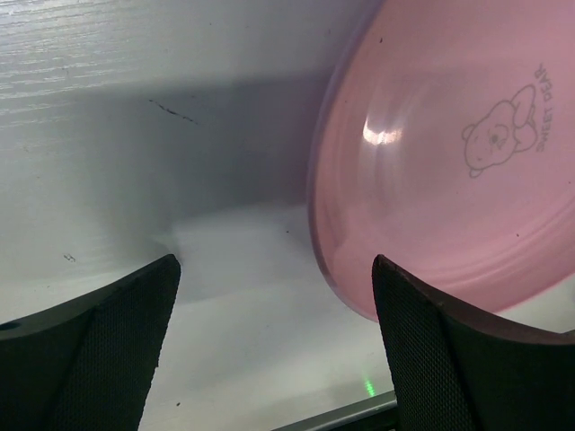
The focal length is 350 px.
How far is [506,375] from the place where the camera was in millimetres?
56

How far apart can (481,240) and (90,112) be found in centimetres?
19.5

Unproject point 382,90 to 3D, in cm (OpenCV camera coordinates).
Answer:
(3.5, -4.7, 12.8)

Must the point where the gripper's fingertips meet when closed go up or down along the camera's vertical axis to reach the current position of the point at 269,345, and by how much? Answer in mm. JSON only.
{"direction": "down", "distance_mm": 55}

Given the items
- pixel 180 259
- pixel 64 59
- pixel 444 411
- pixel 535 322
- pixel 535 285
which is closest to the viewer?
pixel 444 411

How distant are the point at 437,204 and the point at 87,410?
15.6 cm

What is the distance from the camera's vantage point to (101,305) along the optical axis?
3.50 inches

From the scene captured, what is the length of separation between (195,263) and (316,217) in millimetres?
56

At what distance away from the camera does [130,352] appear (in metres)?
0.103

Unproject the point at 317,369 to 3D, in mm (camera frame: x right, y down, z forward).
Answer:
(19, 97, 227)

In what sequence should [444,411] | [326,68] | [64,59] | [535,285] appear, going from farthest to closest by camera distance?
[535,285] → [326,68] → [64,59] → [444,411]

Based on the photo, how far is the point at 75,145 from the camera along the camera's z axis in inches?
4.44

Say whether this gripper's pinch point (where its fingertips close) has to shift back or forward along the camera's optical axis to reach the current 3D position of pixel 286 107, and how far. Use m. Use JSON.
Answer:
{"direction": "back", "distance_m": 0.025}

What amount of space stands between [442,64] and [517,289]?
143 millimetres

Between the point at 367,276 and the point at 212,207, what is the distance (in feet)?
0.273

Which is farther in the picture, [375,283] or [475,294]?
[475,294]

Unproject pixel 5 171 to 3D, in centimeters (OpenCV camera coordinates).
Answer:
(-9.0, -1.5, 11.1)

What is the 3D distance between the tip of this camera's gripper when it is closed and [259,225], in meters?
0.015

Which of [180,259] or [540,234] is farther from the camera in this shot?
[540,234]

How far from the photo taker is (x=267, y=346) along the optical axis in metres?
0.199

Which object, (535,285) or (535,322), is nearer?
(535,285)

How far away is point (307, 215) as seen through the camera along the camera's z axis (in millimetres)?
151

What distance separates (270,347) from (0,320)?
12.6 cm

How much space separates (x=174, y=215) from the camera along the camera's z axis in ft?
0.449

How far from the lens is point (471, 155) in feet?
0.516

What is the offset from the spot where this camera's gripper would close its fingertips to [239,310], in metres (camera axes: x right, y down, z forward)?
(-0.018, 0.029, 0.027)

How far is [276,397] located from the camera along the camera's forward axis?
23.4 cm
